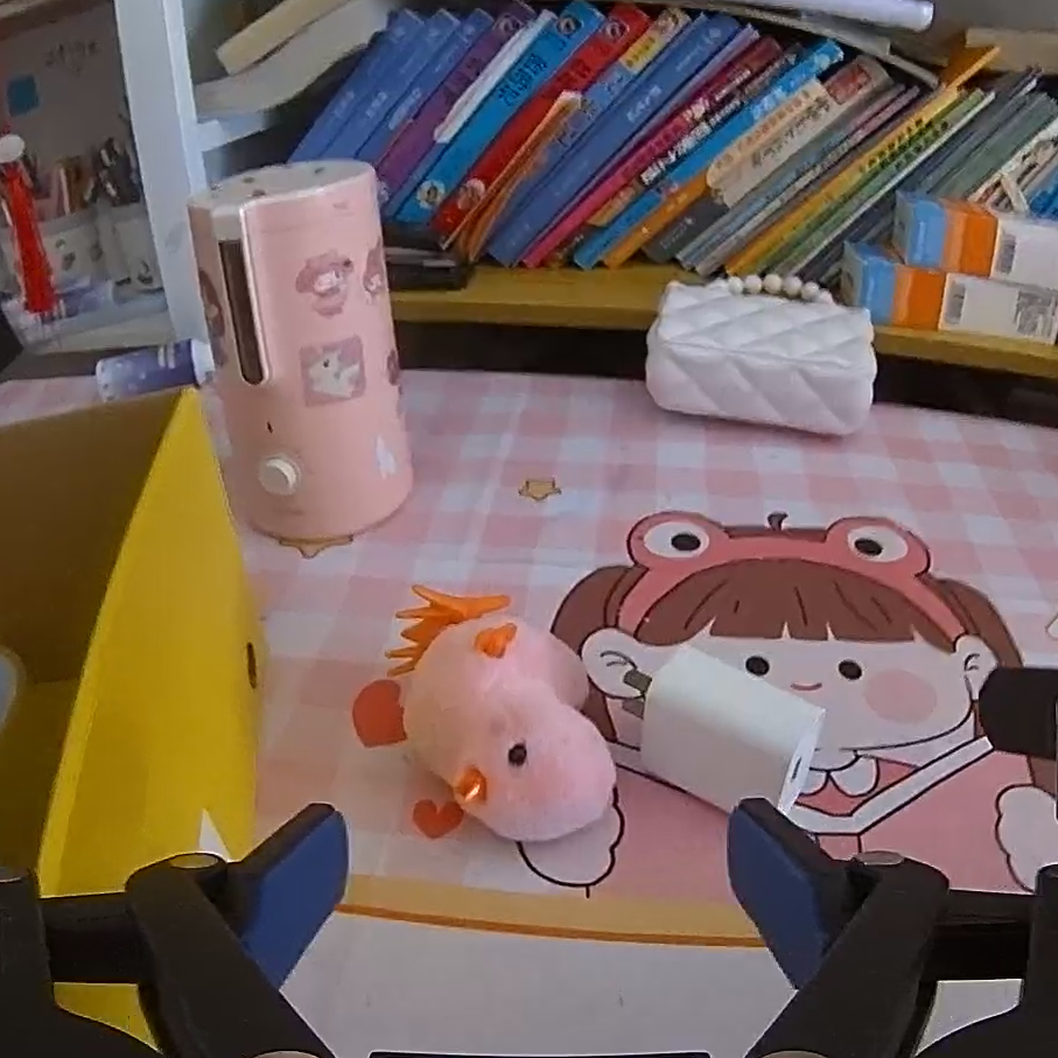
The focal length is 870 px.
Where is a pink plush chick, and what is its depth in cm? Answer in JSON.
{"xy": [491, 695], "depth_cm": 25.5}
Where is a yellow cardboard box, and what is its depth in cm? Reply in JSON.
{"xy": [76, 542], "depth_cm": 28.6}
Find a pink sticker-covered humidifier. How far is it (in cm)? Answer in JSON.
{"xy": [291, 242], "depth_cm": 31.0}
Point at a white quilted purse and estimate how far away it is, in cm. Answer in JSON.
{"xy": [750, 352], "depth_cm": 43.3}
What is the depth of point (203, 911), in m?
0.084
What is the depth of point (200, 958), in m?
0.075
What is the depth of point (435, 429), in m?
0.480
